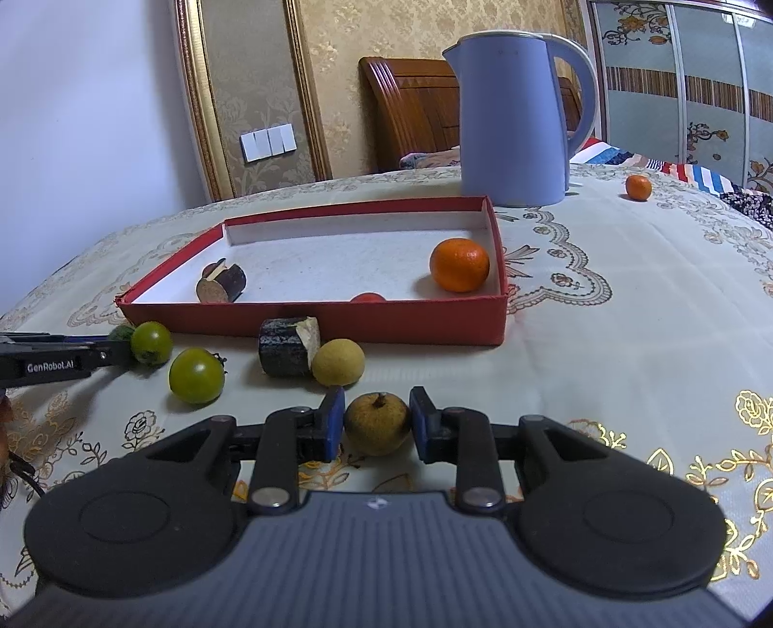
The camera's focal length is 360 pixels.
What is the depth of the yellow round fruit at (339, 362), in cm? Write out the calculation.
Real size: about 2.9 cm
Endpoints: (312, 362), (365, 362)
Size in the image = 365 - 312 = 53 px
Distance = focal length * real size / size in the image = 360 * 2.9 / 53 = 19.7 cm
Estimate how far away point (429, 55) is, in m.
1.297
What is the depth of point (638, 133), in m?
2.411
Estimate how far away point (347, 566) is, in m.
0.042
